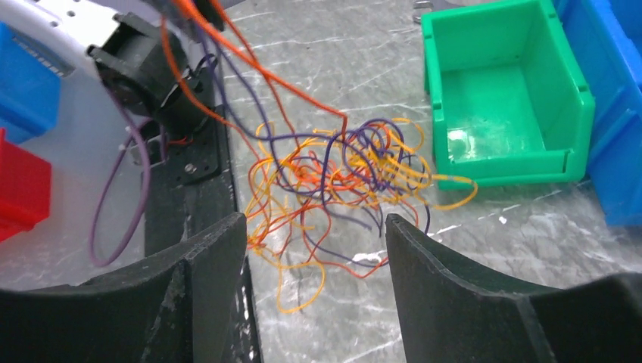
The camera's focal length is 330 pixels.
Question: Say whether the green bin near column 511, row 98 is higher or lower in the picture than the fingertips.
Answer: In the picture, the green bin near column 511, row 98 appears higher than the fingertips.

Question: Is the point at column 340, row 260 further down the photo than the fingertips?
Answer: Yes.

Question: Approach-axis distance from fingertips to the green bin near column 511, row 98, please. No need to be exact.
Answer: Approx. 22 centimeters.

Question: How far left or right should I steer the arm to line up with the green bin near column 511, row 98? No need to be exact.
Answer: Best guess: 21 centimeters to the right.

